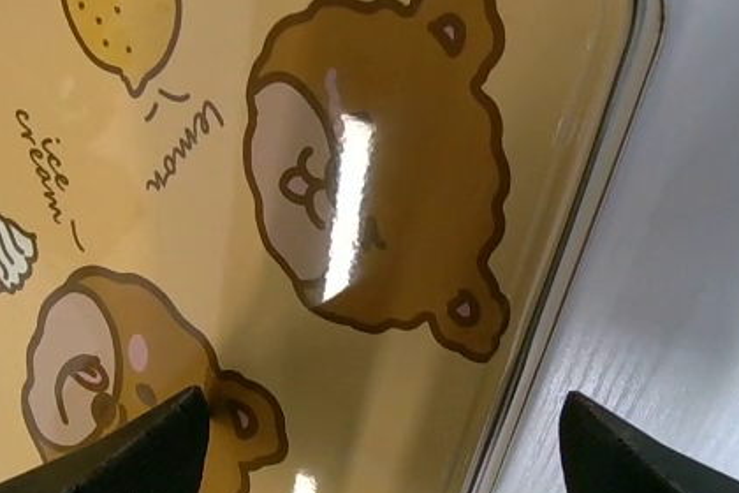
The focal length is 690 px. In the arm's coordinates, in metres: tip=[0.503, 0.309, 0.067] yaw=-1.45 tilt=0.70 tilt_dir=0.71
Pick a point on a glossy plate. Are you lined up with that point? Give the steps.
Glossy plate: at (273, 154)
Where the gripper would land if lowered straight down: (382, 402)
Offset right in the picture ≈ -0.013 m
Offset up in the picture ≈ 0.053 m
Picture right, in the arm's axes = (cos(yaw), sin(yaw)) = (cos(-1.45), sin(-1.45)) = (0.121, -0.993)
Picture up, in the arm's axes = (-sin(yaw), cos(yaw)) = (0.993, 0.121)
Move = offset right * picture right + offset up * picture up = -0.013 * (0.121, -0.993) + 0.053 * (0.993, 0.121) = (0.051, 0.019) m
Target = tip + move = (0.503, 0.309) + (0.051, 0.019) = (0.554, 0.328) m
Length of the move = sqrt(0.051^2 + 0.019^2) = 0.054 m
Lined up (within 0.02 m)? 0.054 >= 0.02, so no
